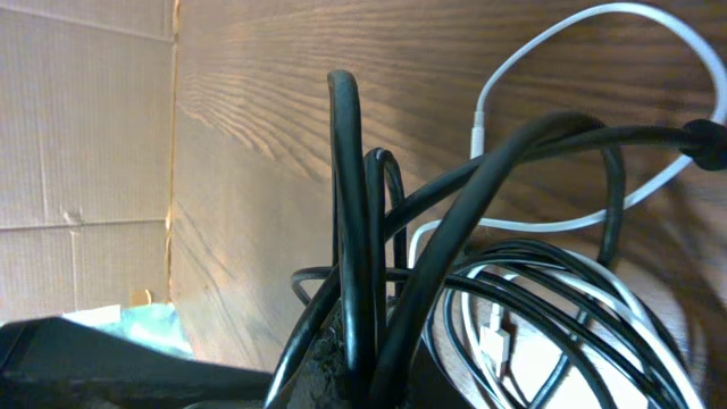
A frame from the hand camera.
| the surface at 573,108 depth value (cm) | 14.9 |
| farther object (the surface at 260,161 | the surface at 496,198) | surface at 260,161 |
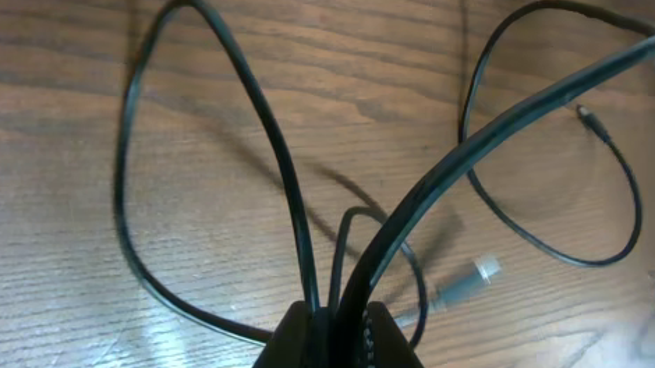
| the surface at 112,94 depth value (cm) | 20.5 |
| farther object (the surface at 640,115 | the surface at 294,39) | surface at 640,115 |
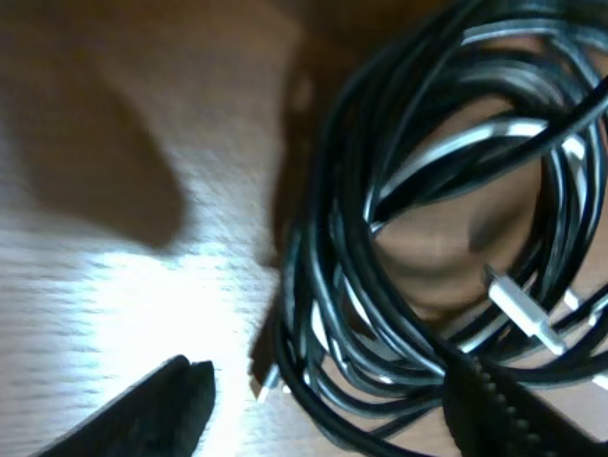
| the surface at 67,133 depth value (cm) | 9.5 |
| farther object (the surface at 400,117 | the surface at 425,220) | surface at 425,220 |
